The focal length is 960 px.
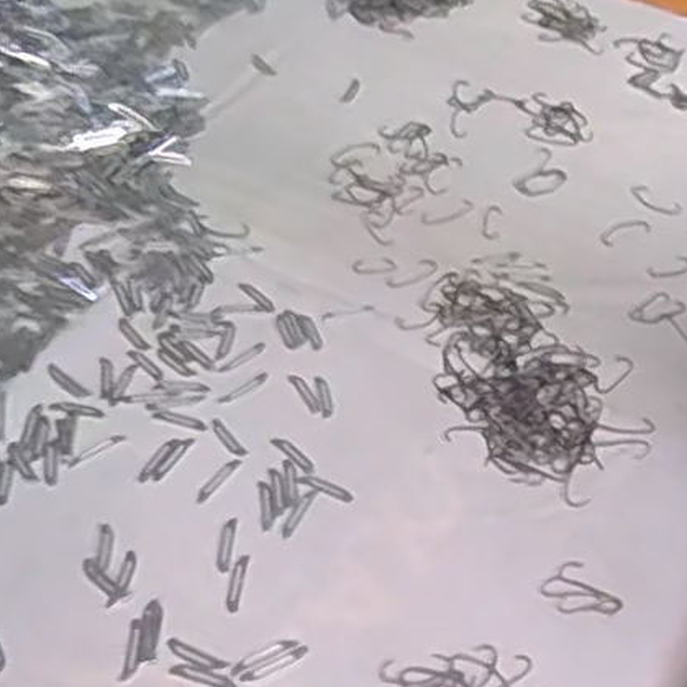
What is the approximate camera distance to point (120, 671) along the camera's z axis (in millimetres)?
463

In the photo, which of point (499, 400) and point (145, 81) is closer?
point (499, 400)

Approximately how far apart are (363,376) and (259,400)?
63mm

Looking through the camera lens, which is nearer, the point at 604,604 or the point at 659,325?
the point at 604,604

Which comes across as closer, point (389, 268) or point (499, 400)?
point (499, 400)

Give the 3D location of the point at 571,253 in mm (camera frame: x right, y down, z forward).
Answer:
(155, -61, 650)

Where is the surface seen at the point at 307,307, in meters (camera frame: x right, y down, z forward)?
(-0.021, -0.022, 0.633)

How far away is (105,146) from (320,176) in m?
0.152

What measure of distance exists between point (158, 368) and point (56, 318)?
81 millimetres

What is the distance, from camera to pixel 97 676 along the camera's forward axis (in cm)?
46.3

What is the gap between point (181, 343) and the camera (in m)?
0.618

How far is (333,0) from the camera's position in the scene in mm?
886

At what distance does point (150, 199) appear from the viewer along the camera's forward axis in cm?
70.9

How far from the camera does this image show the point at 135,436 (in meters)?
0.569

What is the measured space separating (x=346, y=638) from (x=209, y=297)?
0.263 metres

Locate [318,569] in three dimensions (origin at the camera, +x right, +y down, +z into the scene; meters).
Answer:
(-0.013, 0.118, 0.496)

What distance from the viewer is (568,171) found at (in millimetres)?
713

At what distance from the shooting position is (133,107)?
0.780 metres

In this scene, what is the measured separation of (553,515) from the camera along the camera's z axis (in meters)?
0.505

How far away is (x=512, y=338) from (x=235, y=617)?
242 millimetres

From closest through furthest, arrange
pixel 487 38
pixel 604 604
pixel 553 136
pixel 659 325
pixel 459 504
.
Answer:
1. pixel 604 604
2. pixel 459 504
3. pixel 659 325
4. pixel 553 136
5. pixel 487 38

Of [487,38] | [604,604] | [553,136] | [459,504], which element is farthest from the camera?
[487,38]

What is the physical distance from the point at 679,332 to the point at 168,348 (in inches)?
12.59
